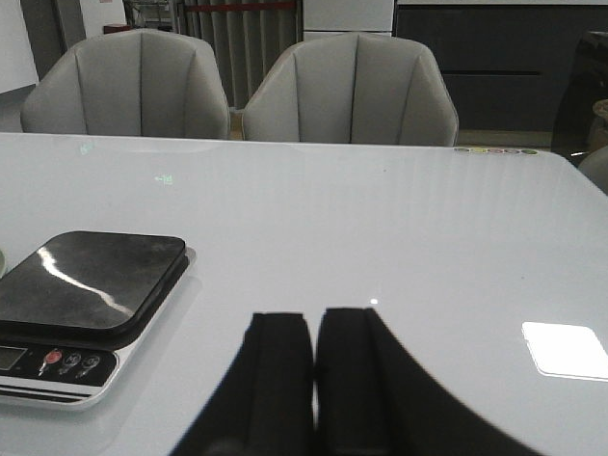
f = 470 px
- range to the surface at 567,371 (cm): 37
- range to the surface at 186,327 (cm): 41
- range to the surface at 341,412 (cm): 8
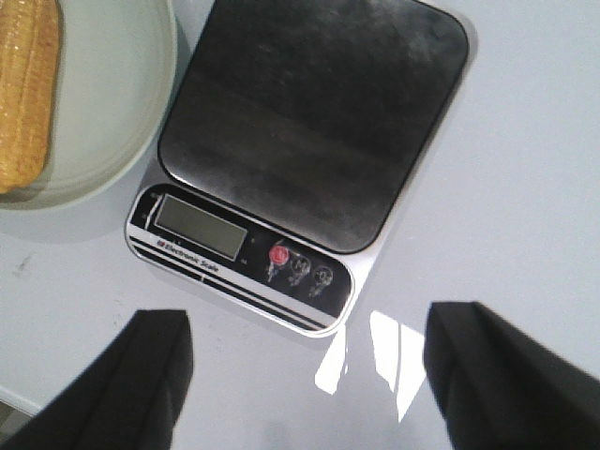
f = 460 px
- range to the surface at 91,20 (cm): 29
- range to the surface at 181,22 (cm): 29
- range to the surface at 79,204 (cm): 31
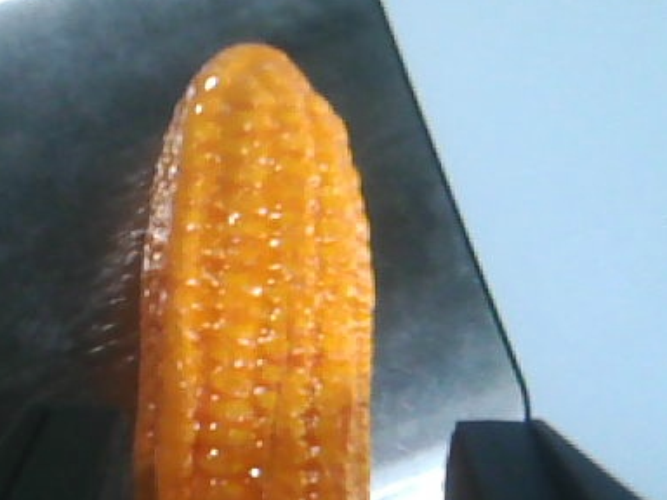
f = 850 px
- range to the surface at 556,254 (cm): 26
- range to the surface at 421,68 (cm): 25
- range to the surface at 205,16 (cm): 19
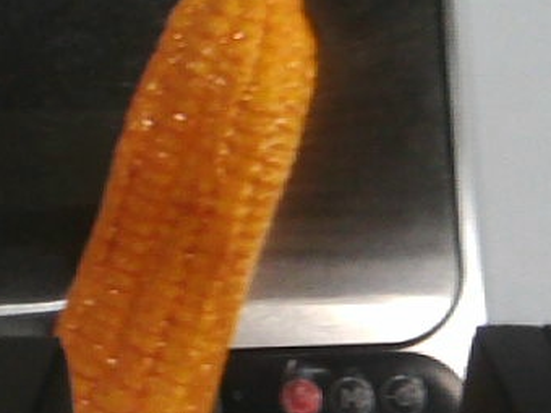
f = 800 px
- range to the surface at 140,93 (cm): 18
- range to the surface at 514,91 (cm): 25
- range to the surface at 170,198 (cm): 18
